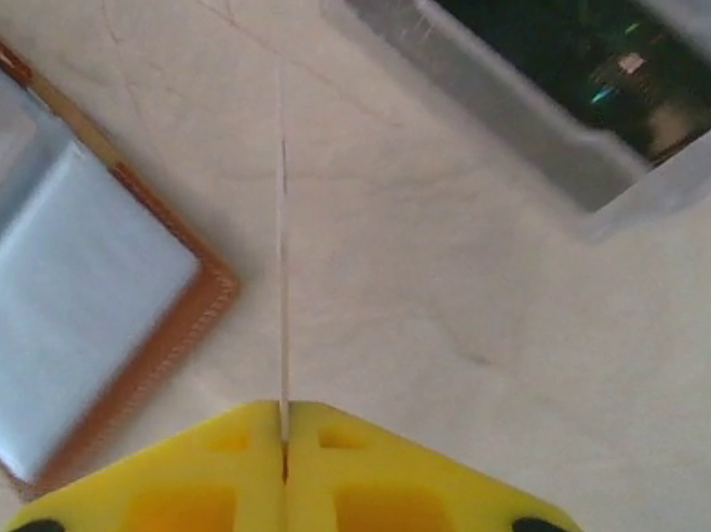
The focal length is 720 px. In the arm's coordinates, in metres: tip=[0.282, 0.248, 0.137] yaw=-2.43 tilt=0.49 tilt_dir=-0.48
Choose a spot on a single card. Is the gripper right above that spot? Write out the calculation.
Single card: at (282, 245)
Going straight down, the gripper lands at: (365, 286)
Error right in the picture ≈ -0.026 m
Error up in the picture ≈ 0.012 m
Picture right, in the arm's axes = (cos(yaw), sin(yaw)) = (cos(-2.43), sin(-2.43)) = (-0.757, -0.653)
Picture up, in the arm's axes = (-sin(yaw), cos(yaw)) = (0.653, -0.757)
Move = error right × picture right + error up × picture up = -0.026 × (-0.757, -0.653) + 0.012 × (0.653, -0.757) = (0.028, 0.008) m
New position = tip + move = (0.282, 0.248) + (0.028, 0.008) = (0.310, 0.256) m
Length of the move = √(0.028² + 0.008²) = 0.029 m
Lined up (within 0.02 m)? 0.029 ≥ 0.02, so no
